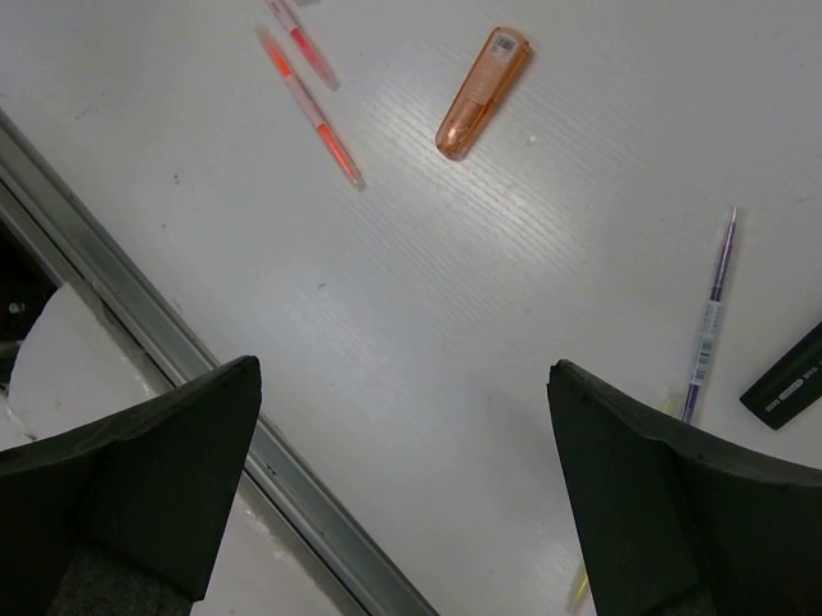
**Question:** Who's closer to the camera, the thin purple pen or the pink-and-black highlighter @ (308, 50)?
**Answer:** the thin purple pen

**Question:** Please estimate the real-world length of the orange highlighter @ (482, 93), taking its longest visible dimension.
**Answer:** 8.5 centimetres

**Question:** For a two-finger grasp, how wide is the orange highlighter @ (482, 93)?
**Answer:** 2.6 centimetres

**Question:** Estimate how far from the lens the orange highlighter @ (482, 93) is.
**Answer:** 31.7 centimetres

